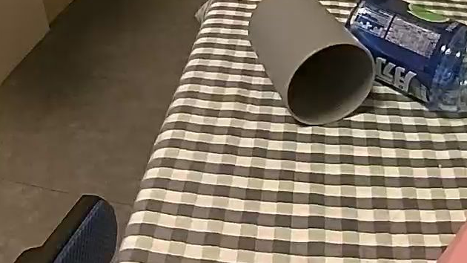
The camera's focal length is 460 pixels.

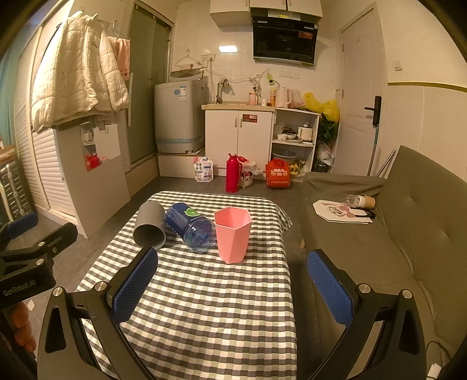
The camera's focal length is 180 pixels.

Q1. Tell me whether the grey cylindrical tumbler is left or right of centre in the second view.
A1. Left

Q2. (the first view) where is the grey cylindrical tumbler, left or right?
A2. Right

